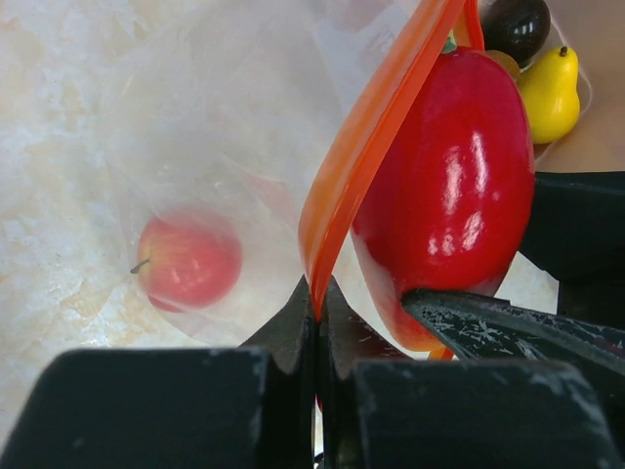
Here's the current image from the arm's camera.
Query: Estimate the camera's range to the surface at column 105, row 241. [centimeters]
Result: 32.5
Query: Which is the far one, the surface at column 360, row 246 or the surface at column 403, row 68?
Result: surface at column 360, row 246
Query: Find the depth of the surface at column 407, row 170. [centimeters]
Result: 11.3
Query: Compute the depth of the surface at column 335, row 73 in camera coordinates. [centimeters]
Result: 36.1
